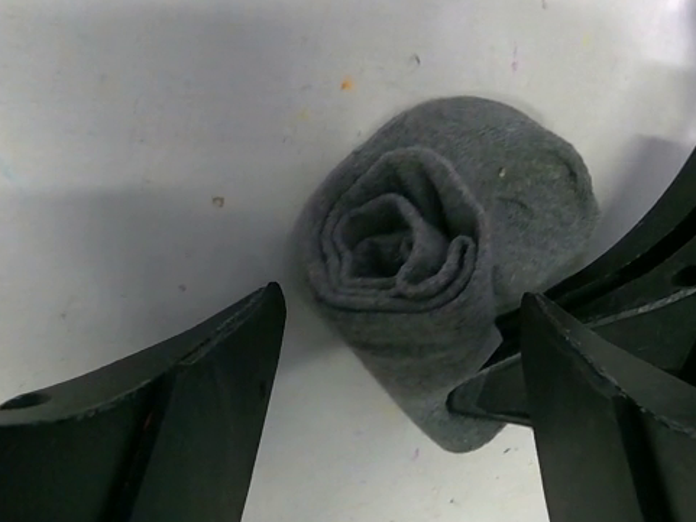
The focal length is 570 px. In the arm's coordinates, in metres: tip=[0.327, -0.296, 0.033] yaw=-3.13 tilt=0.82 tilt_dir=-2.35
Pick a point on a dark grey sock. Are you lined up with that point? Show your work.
Dark grey sock: at (463, 208)
Spot straight below the gripper: (399, 302)
Gap right in the picture ≈ 0.018 m
Gap up in the picture ≈ 0.023 m
Picture right, in the arm's axes = (cos(yaw), sin(yaw)) = (cos(-3.13), sin(-3.13)) = (-1.000, -0.012)
Picture up, in the arm's axes = (-sin(yaw), cos(yaw)) = (0.012, -1.000)
Move = gap right × picture right + gap up × picture up = 0.018 × (-1.000, -0.012) + 0.023 × (0.012, -1.000) = (-0.018, -0.023) m
Goal = tip + move = (0.327, -0.296) + (-0.018, -0.023) = (0.309, -0.319) m
Length of the move = √((-0.018)² + (-0.023)²) = 0.029 m
Lined up (within 0.02 m)? 0.029 ≥ 0.02, so no
